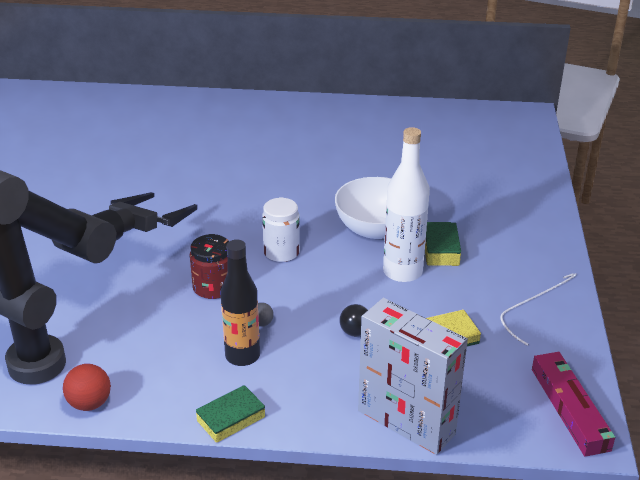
| direct distance the sponge seen at x=442, y=244–the jar seen at x=281, y=229 | 0.3 meters. |
| the jar seen at x=281, y=229 depth estimate | 1.8 meters. |
